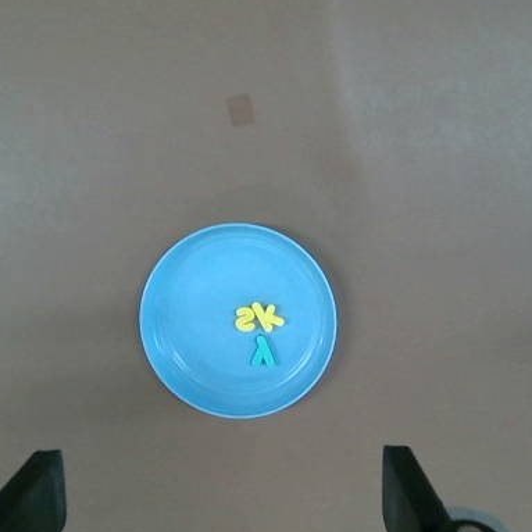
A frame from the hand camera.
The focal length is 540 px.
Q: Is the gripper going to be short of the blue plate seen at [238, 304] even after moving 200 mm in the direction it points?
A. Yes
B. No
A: A
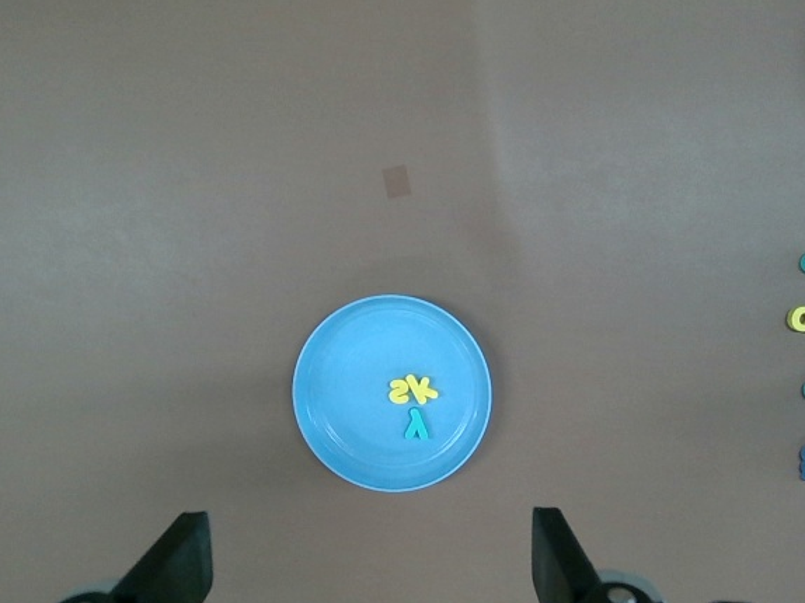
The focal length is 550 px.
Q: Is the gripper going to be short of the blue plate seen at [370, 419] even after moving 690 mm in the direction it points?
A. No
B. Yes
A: A
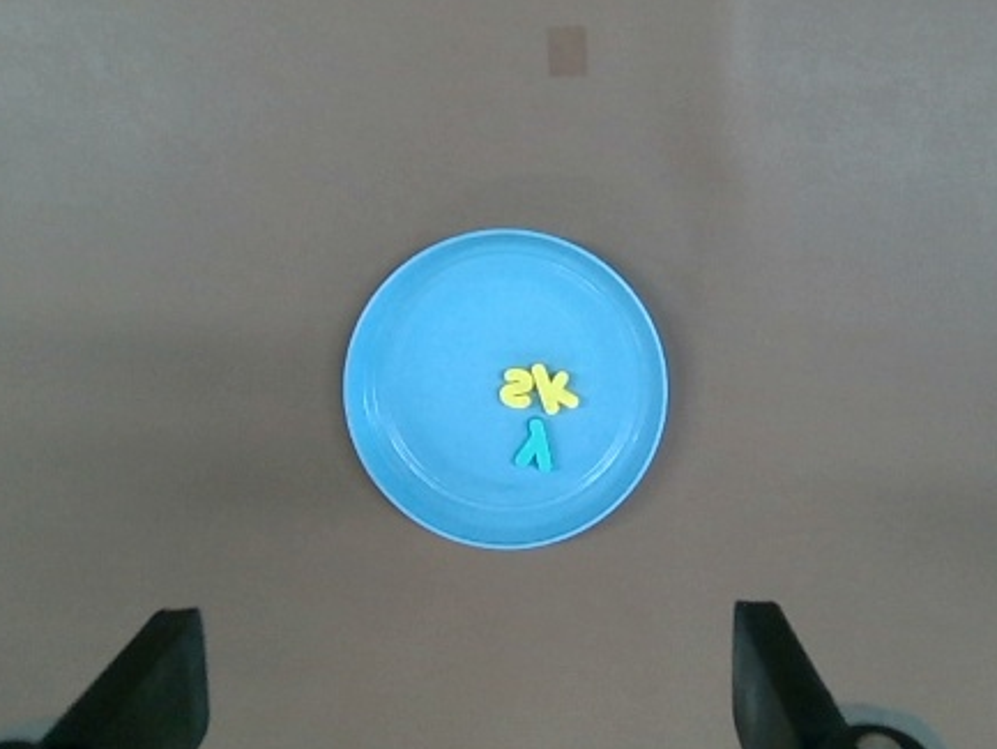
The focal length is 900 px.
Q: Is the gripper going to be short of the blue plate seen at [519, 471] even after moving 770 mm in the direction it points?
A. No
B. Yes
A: A
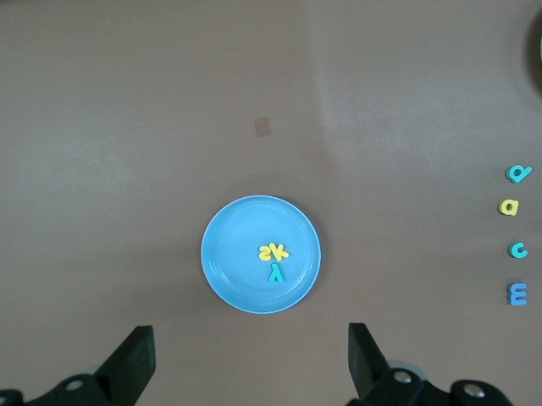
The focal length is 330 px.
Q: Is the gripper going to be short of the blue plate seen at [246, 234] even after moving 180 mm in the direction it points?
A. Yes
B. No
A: A
